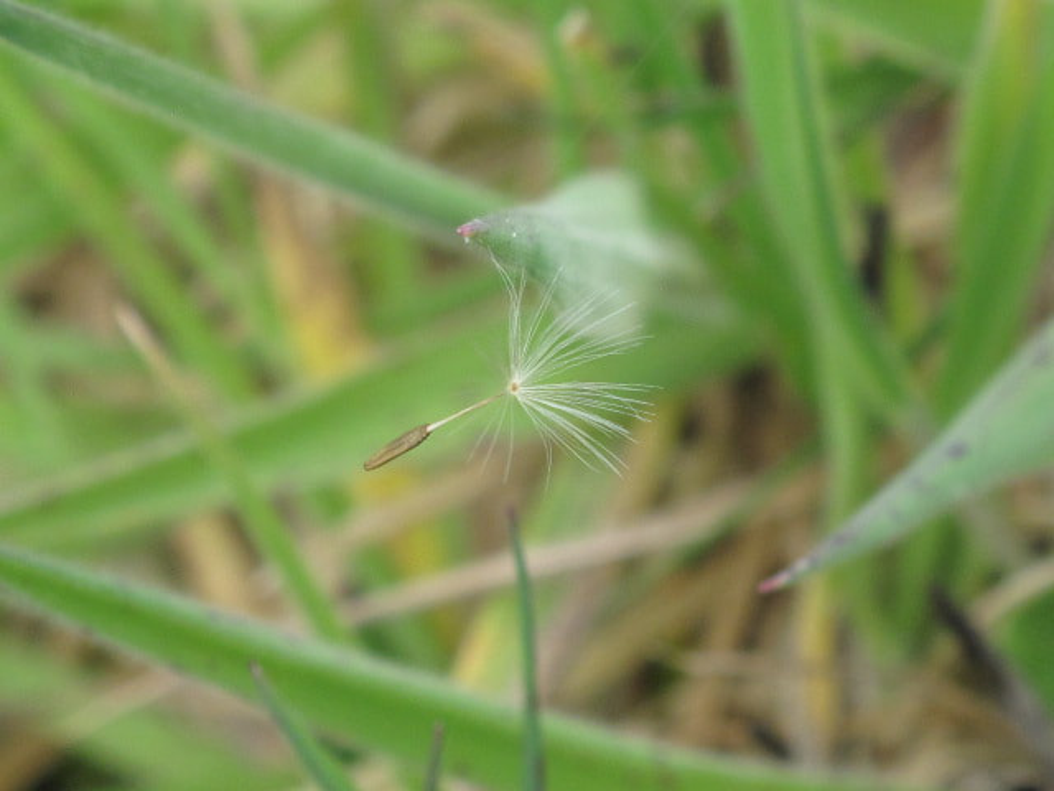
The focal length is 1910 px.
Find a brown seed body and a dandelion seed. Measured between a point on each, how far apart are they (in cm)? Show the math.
Brown seed body: pixel (399, 447), depth: about 8.4 cm
Dandelion seed: pixel (542, 388), depth: about 8.8 cm
Difference in the image plane: about 0.7 cm
Depth difference = 8.8 - 8.4 = 0.4 cm
Total distance = sqrt(difference in the image plane^2 + depth difference^2) = sqrt(0.7^2 + 0.4^2) = 0.8 cm
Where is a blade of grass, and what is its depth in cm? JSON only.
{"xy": [239, 488], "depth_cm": 11.7}
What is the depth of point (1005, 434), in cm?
9.4
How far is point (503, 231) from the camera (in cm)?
8.1
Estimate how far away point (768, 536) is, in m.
0.146
